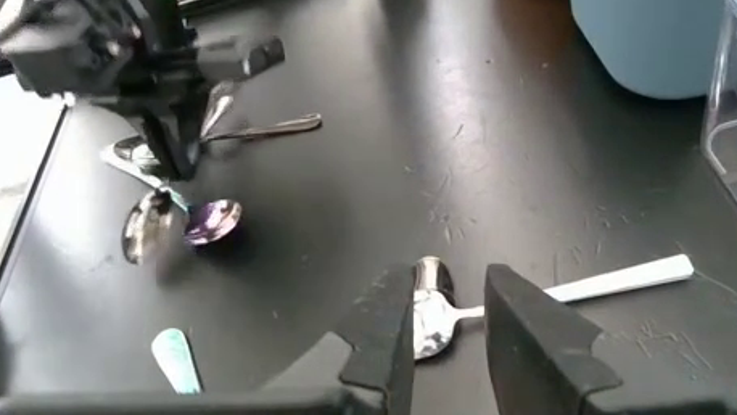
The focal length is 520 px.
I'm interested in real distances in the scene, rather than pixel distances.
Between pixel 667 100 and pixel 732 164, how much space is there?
0.069 meters

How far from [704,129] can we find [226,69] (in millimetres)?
301

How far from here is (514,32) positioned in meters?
0.446

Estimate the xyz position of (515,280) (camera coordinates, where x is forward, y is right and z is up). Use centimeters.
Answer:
(9.4, 2.7, -1.3)

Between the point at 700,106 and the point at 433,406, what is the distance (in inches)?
10.50

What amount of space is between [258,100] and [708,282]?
371mm

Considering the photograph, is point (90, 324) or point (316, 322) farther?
point (90, 324)

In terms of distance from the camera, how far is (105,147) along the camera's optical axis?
482 mm

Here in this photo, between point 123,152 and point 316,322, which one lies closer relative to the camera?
point 316,322

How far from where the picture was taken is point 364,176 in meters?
0.379

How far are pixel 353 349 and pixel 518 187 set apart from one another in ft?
0.940

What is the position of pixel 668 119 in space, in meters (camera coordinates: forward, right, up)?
(0.340, 0.202, 0.059)

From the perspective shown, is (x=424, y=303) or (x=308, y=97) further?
(x=308, y=97)

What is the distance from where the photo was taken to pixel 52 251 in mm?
411

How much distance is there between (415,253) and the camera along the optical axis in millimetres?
323

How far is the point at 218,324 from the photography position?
327mm

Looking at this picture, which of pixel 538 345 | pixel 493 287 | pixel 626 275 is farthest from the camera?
pixel 626 275

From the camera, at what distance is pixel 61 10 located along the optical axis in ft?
0.959

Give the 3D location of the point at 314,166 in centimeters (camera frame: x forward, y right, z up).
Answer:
(39.8, -4.0, 3.1)

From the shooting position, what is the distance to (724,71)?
293 mm

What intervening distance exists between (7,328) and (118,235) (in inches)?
3.64

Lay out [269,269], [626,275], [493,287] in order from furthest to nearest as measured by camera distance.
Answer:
1. [269,269]
2. [626,275]
3. [493,287]

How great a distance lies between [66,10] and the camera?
11.46 inches
